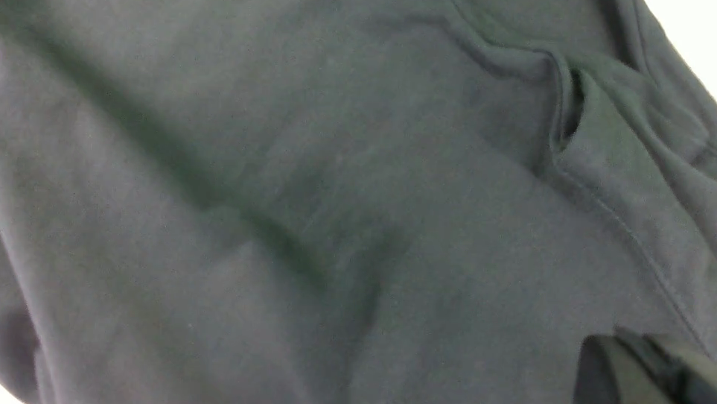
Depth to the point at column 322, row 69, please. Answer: 23.4 cm.
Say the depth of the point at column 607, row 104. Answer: 22.5 cm.
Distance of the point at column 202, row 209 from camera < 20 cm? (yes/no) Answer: No.
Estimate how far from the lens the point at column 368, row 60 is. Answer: 23.3 cm.
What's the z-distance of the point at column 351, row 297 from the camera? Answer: 23.8 cm.
